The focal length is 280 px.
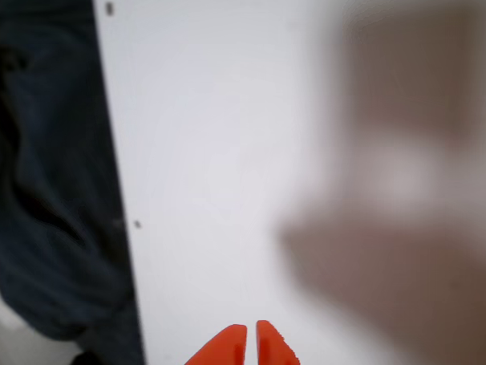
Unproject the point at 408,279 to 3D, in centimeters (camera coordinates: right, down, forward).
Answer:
(5.5, 3.3, 9.4)

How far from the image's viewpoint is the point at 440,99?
2.98 inches

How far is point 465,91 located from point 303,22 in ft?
0.175

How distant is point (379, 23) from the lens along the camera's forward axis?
0.081 m

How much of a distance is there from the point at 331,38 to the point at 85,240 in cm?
38.7

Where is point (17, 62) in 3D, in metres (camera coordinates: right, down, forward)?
(-0.258, -0.137, 0.315)

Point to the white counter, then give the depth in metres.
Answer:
(207, 153), 0.147 metres

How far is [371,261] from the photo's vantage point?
10.1 centimetres

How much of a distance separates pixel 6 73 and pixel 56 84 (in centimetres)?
8.7

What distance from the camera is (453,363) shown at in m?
0.090

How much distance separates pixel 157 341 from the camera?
292 mm

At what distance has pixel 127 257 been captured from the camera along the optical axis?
1.288 feet

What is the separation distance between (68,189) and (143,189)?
7.52 inches

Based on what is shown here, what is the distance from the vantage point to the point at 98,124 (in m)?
0.321

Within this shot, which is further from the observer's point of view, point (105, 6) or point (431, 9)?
point (105, 6)

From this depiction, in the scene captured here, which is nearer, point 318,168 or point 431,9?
point 431,9

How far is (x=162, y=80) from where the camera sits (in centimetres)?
15.8
